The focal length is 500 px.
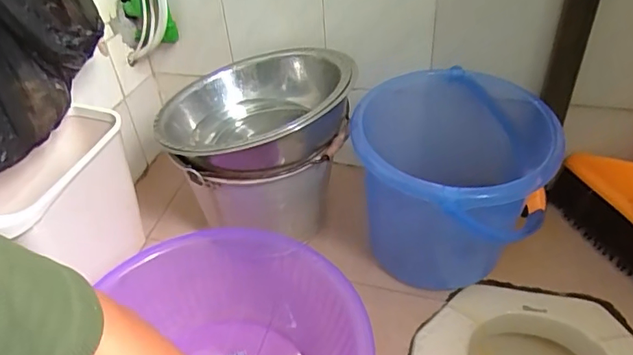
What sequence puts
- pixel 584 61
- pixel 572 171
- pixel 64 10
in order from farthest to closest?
pixel 572 171, pixel 584 61, pixel 64 10

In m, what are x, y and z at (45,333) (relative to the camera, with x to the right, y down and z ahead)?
(-0.154, 0.089, 0.284)

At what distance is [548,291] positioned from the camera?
0.871 m

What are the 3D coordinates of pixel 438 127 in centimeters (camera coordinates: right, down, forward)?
(23.2, -9.6, 95.1)

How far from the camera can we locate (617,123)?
2.897ft

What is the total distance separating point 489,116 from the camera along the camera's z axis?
3.038 feet

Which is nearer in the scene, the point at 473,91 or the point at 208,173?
the point at 208,173

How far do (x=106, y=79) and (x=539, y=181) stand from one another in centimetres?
80.1

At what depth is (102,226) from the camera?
0.810 meters

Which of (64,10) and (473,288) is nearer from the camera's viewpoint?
(64,10)

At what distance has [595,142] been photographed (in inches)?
36.14

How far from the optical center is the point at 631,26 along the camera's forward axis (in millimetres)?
756

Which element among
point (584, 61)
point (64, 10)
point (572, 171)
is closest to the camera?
point (64, 10)

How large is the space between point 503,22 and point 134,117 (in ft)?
2.512

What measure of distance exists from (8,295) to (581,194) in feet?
3.144

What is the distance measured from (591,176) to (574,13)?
0.996ft

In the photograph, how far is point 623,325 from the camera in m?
0.812

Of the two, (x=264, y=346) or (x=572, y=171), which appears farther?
(x=572, y=171)

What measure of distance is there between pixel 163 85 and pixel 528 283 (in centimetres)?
85.6

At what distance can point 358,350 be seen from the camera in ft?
2.298

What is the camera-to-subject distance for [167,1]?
3.269 ft

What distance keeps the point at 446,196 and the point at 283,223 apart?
1.169 ft

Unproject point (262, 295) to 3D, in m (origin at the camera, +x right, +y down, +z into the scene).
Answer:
(-0.088, 0.195, 0.825)
